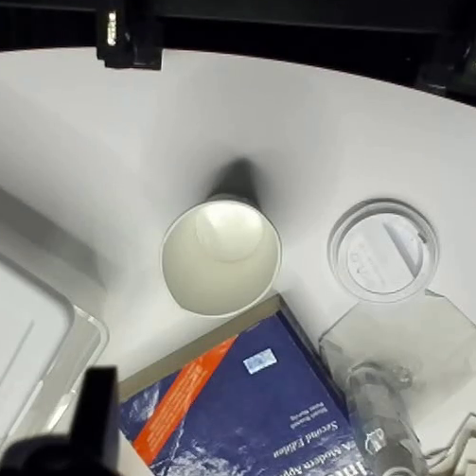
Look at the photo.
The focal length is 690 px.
(1) How wide is the lid seen at [383, 237], so I know how far to open the claw?
Solution: 8.9 cm
(2) How distant is the paper cup seen at [220, 255] from the lid seen at [383, 237]?
Solution: 14.9 cm
(3) Compute the depth of the blue book in camera coordinates.
Solution: 59.4 cm
(4) What distance separates the paper cup from the camera?
Solution: 53.9 cm
